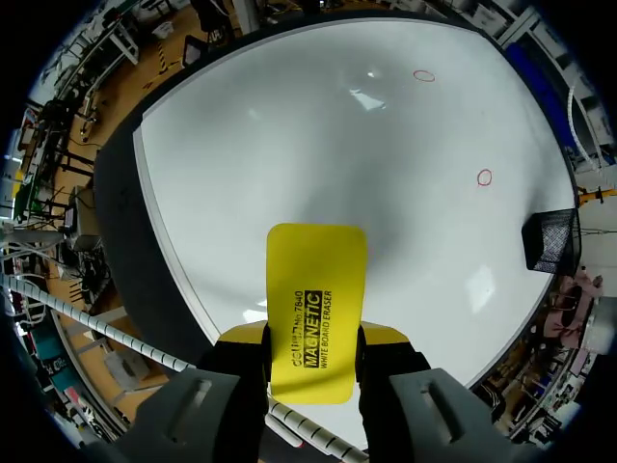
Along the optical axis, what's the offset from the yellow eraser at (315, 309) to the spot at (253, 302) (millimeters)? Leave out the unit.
84
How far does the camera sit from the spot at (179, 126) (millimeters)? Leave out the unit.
174
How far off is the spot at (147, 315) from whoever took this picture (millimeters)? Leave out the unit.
169
